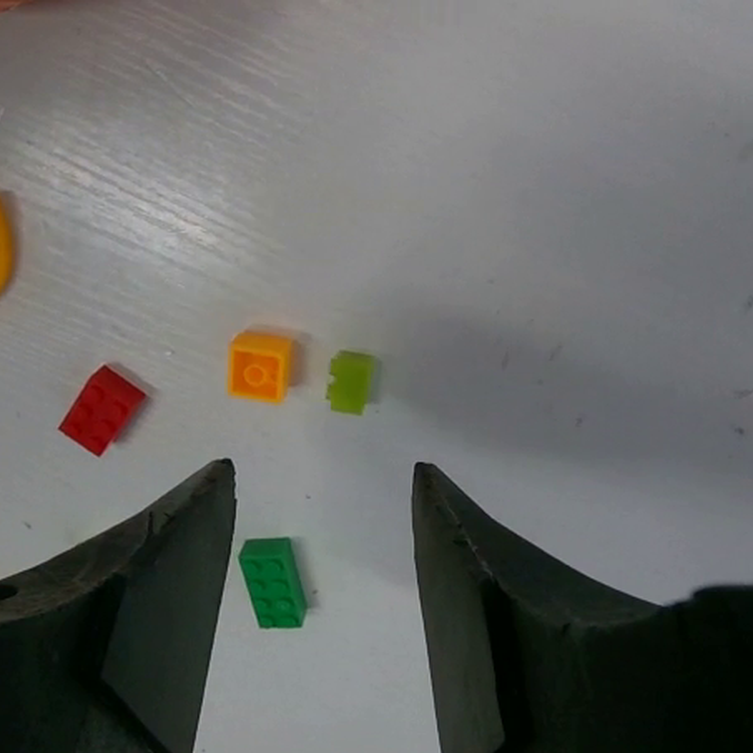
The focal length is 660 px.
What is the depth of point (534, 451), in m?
0.192
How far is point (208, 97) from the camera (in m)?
0.161
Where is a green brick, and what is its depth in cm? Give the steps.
Position in the image: (273, 582)
Opposite edges: (248, 590), (299, 576)
Apparent size = √((299 − 248)² + (590 − 576)²) = 53 px
True size ≈ 1.8 cm
Distance = focal length × true size / apparent size = 660 × 1.8 / 53 = 22.4 cm
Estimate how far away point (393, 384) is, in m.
0.189
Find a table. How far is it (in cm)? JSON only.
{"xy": [597, 200], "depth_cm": 15.9}
